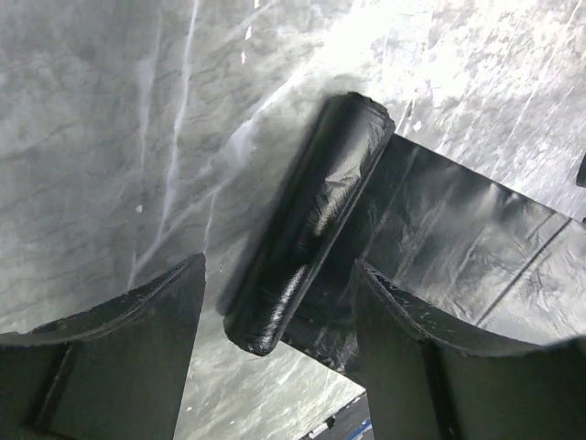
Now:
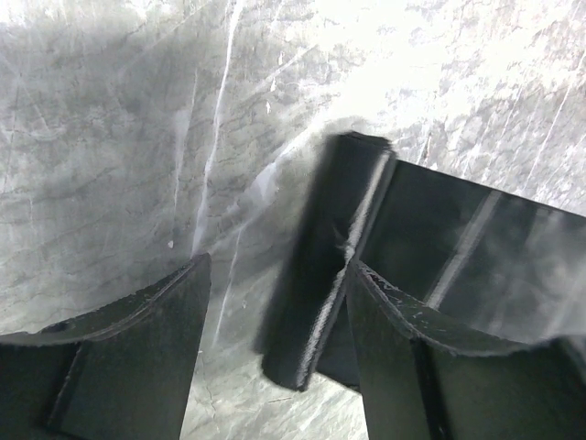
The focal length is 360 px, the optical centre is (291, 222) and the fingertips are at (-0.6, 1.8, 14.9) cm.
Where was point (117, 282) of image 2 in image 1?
[83, 250]
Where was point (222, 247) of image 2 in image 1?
[195, 211]
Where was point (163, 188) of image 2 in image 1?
[127, 148]
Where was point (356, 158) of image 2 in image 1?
[350, 121]
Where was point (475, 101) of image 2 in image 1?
[464, 55]
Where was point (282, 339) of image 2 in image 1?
[253, 304]
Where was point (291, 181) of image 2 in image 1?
[269, 139]
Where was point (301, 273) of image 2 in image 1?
[280, 242]
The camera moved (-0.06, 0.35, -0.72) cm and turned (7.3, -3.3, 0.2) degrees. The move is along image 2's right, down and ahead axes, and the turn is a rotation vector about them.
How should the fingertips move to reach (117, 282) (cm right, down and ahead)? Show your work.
In image 1: (83, 250)
Lens distortion: small
With the camera's turn undone = (83, 250) rotated by (-7.3, 3.3, -0.2) degrees = (107, 296)
Shift in y = 296 - 282 = 14 px
Pixels from centre = 296 - 222 = 74 px
Depth = (focal length · move down - pixels from centre · move ahead) / shift = (360 · 0.35 - 74 · (-0.72)) / 14 = (126 - (-53.28)) / 14 = 179.28 / 14 = 12.8 cm
Right of the camera = (x - centre x) · depth / focal length = (117 - 291) · 12.8 / 360 = -6.2 cm
Down from the camera = (y - centre y) · depth / focal length = (282 - 222) · 12.8 / 360 = 2.1 cm
From the fingertips = (right, down, depth) - fingertips = (-6.2, 2.1, 12.8) - (-0.6, 1.8, 14.9) = (-5.6, 0.3, -2.1) cm
Is that point where the fingertips would close? no
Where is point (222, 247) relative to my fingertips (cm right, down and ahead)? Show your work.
In image 1: (195, 211)
Lens distortion: small
With the camera's turn undone = (195, 211) rotated by (-7.3, 3.3, -0.2) degrees = (217, 257)
Shift in y = 257 - 247 = 10 px
Pixels from centre = 257 - 222 = 35 px
Depth = (focal length · move down - pixels from centre · move ahead) / shift = (360 · 0.35 - 35 · (-0.72)) / 10 = (126 - (-25.2)) / 10 = 151.2 / 10 = 15.1 cm
Right of the camera = (x - centre x) · depth / focal length = (222 - 291) · 15.1 / 360 = -2.9 cm
Down from the camera = (y - centre y) · depth / focal length = (247 - 222) · 15.1 / 360 = 1.0 cm
From the fingertips = (right, down, depth) - fingertips = (-2.9, 1.0, 15.1) - (-0.6, 1.8, 14.9) = (-2.3, -0.8, 0.2) cm
Is that point where the fingertips would close? maybe
